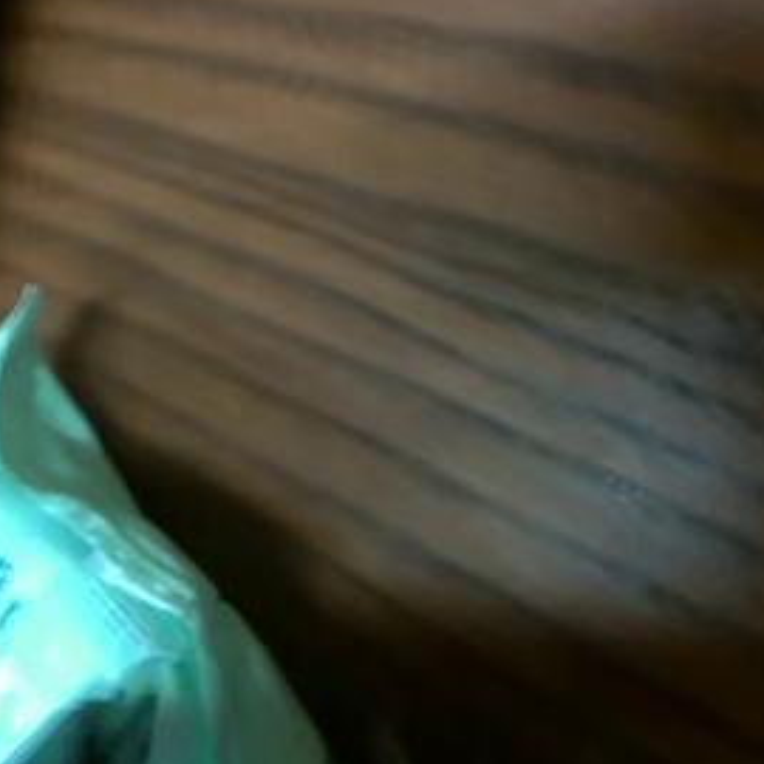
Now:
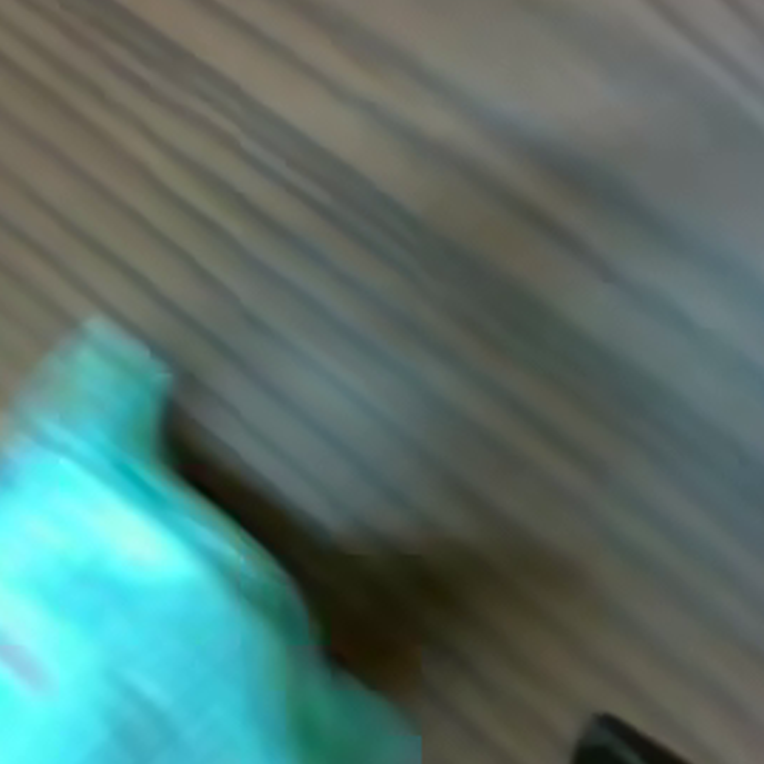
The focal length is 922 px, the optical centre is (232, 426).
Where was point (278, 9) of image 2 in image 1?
out of view
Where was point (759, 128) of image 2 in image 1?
out of view
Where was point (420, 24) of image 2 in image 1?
out of view
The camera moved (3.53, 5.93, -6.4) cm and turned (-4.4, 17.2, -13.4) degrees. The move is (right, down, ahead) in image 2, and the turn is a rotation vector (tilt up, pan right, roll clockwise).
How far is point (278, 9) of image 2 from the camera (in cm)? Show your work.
Same point in image 1: out of view, so can't triangulate
Depth ≈ 14.8 cm
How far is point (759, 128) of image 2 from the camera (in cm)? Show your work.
Same point in image 1: out of view, so can't triangulate
Depth ≈ 13.2 cm
